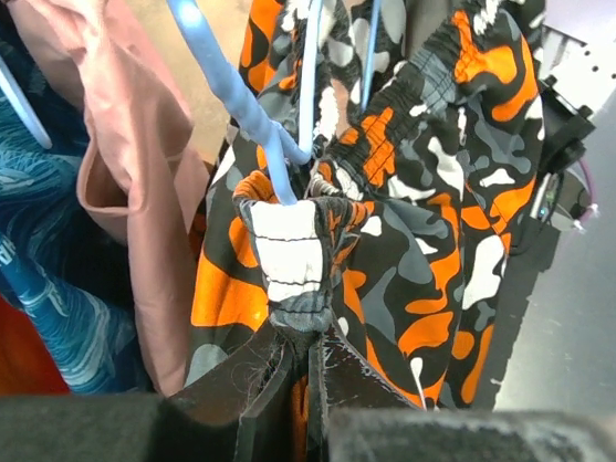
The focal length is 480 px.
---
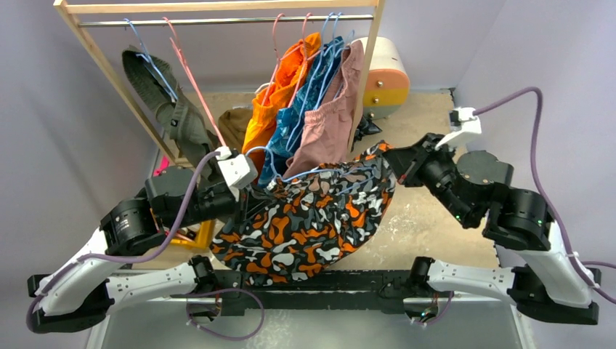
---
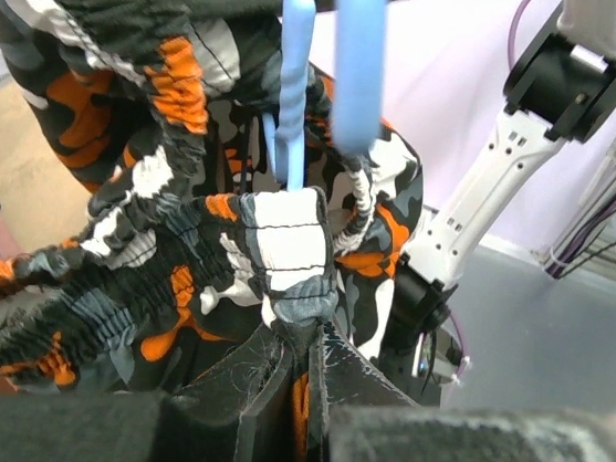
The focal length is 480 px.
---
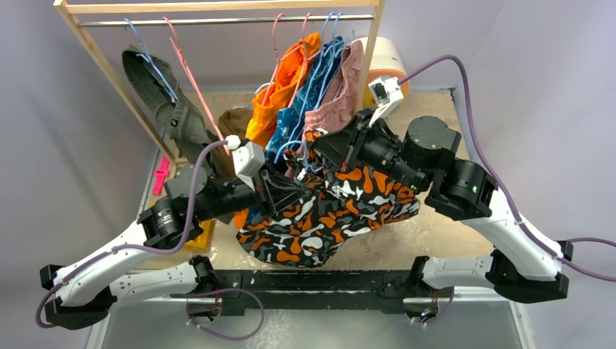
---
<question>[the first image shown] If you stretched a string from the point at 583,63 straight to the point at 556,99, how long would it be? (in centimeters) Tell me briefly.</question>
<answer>Roughly 4.0 cm.</answer>
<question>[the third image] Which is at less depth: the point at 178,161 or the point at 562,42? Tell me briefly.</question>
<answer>The point at 178,161 is the nearer one.</answer>
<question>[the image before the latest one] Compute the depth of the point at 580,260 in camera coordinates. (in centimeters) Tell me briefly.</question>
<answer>80.3 cm, roughly.</answer>
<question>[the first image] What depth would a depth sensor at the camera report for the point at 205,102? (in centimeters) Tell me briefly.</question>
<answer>63.5 cm or so.</answer>
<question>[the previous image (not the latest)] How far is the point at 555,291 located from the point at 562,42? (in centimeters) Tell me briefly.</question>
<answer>Looks like 48.2 cm.</answer>
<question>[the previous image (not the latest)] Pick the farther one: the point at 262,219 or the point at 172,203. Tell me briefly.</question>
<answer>That's the point at 172,203.</answer>
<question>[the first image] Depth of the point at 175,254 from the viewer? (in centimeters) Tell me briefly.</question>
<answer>Around 26.7 cm.</answer>
